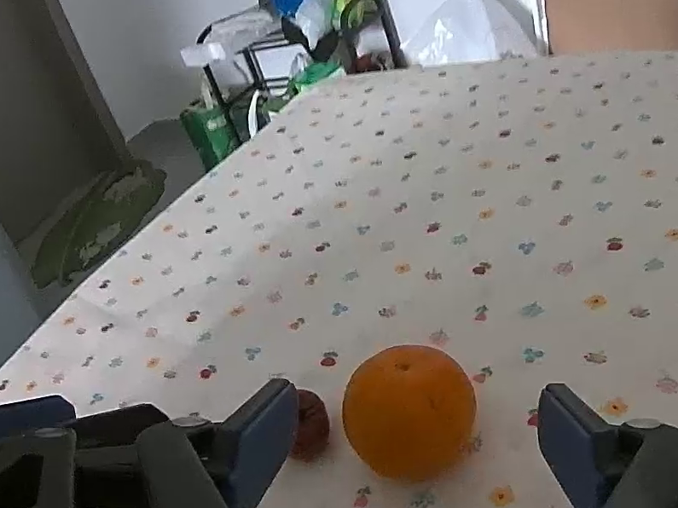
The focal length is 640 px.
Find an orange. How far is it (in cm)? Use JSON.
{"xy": [408, 412], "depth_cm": 17.7}
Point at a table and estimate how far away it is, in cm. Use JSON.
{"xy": [653, 223], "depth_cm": 26.1}
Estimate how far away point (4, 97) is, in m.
2.08
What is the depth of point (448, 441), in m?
0.18
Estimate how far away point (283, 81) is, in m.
2.13
